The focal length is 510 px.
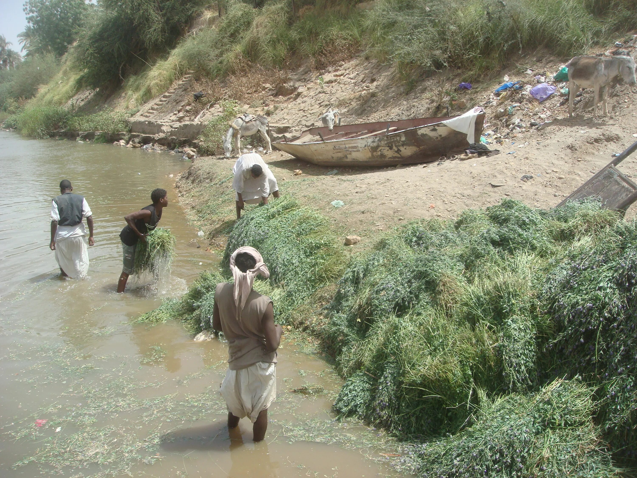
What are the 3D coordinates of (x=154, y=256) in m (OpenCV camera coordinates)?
(-2.03, 0.21, 6.28)

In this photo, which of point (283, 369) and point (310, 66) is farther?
point (310, 66)

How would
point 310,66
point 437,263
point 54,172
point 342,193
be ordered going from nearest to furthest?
point 437,263 → point 342,193 → point 54,172 → point 310,66

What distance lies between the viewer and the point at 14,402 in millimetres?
4117

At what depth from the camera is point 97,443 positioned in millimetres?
3547

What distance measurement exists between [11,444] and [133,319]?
229cm

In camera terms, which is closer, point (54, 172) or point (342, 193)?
point (342, 193)

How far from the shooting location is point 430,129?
30.6ft

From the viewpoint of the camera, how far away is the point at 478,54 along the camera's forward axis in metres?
13.1

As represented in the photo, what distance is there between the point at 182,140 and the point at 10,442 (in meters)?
18.0

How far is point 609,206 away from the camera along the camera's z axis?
209 inches

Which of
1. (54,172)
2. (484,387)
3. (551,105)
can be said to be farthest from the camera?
(54,172)

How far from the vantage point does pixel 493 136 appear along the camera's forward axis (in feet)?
34.3

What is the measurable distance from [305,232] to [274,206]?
1.17m

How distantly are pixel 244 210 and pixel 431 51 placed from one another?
26.7ft

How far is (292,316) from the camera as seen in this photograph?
219 inches

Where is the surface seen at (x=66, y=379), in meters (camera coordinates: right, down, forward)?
(-2.20, 1.23, 4.46)

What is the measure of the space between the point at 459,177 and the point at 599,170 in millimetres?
1923

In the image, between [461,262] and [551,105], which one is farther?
[551,105]

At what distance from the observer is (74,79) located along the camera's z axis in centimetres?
3862

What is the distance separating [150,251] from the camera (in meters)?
6.27

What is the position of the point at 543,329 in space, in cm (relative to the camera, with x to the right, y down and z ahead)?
(156, 63, 354)

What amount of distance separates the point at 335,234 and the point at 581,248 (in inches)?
123
